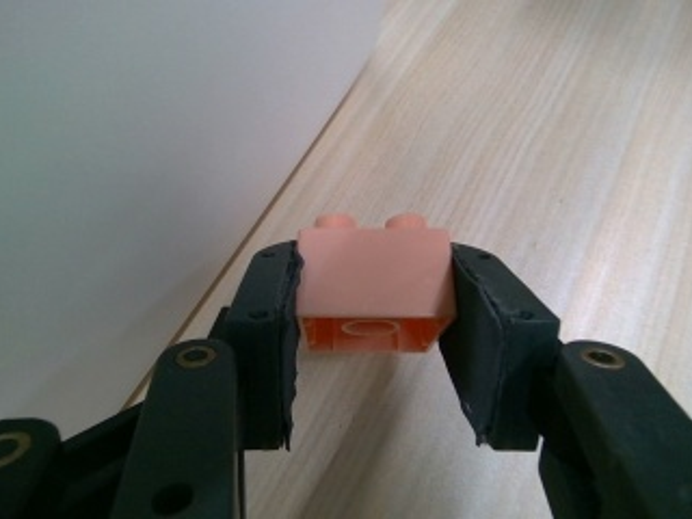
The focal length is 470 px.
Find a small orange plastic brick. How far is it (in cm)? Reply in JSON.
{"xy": [375, 288], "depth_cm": 9.5}
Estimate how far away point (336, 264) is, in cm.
9.7
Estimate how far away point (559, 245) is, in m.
0.15
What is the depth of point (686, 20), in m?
0.19
